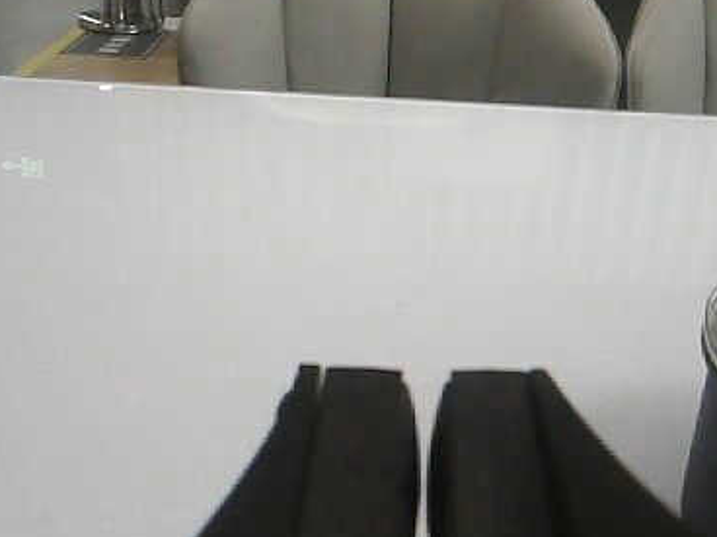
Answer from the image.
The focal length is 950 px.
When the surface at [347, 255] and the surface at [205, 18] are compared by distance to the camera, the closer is the surface at [347, 255].
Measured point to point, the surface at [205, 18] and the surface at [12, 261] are 53.5 cm apart.
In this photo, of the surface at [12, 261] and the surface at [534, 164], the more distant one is the surface at [534, 164].
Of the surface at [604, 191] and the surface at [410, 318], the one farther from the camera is the surface at [604, 191].
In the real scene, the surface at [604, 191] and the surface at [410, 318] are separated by 24.8 cm, point to point.
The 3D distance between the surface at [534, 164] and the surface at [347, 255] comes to 22.2 cm.
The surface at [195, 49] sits 101.7 cm from the camera.
